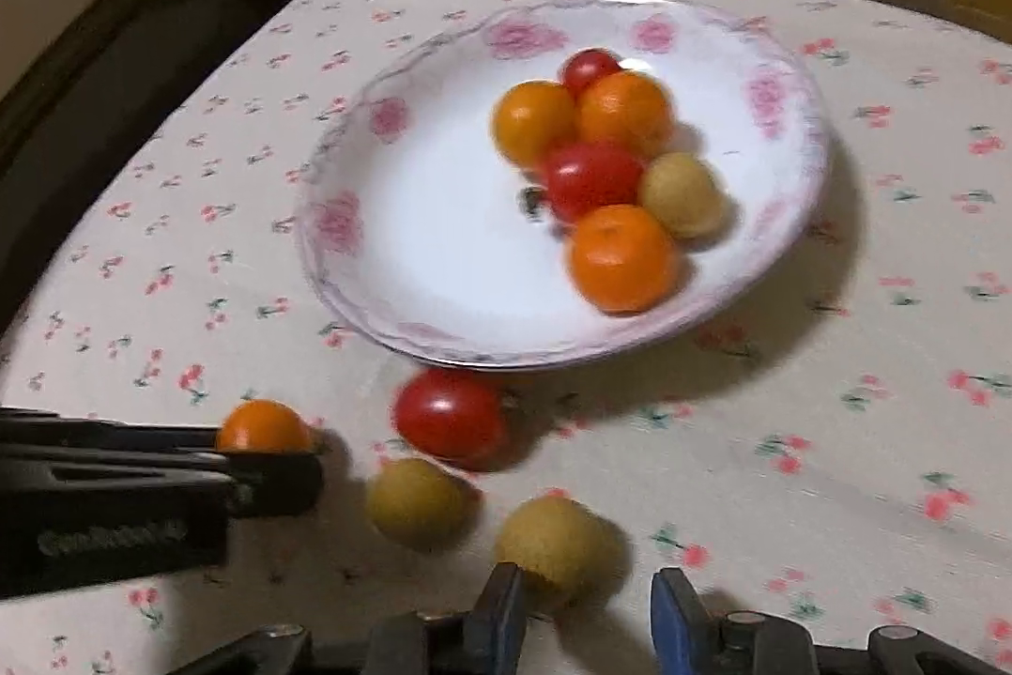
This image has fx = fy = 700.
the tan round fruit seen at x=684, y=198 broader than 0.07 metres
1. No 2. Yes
1. No
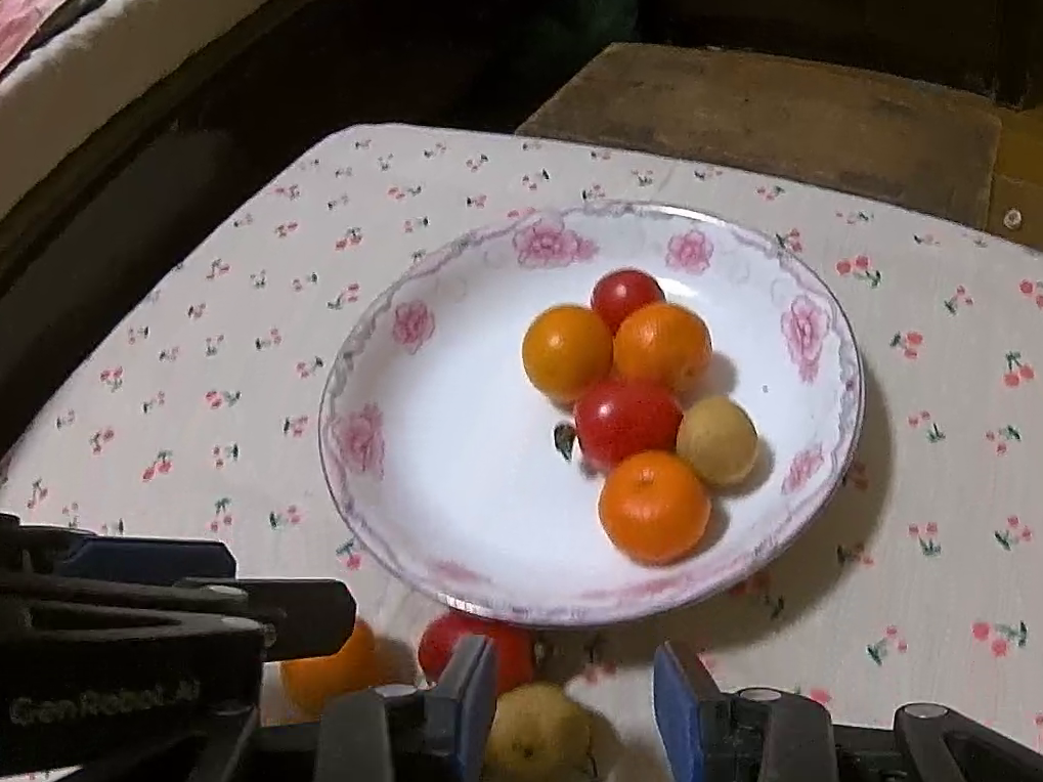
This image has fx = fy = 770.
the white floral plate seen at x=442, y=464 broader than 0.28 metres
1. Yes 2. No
2. No
